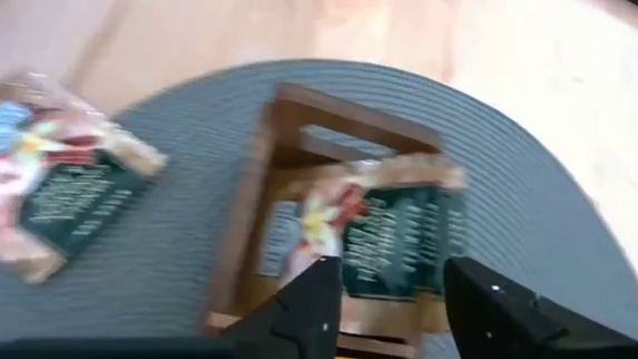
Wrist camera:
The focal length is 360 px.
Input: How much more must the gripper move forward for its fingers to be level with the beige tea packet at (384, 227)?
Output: 0.025 m.
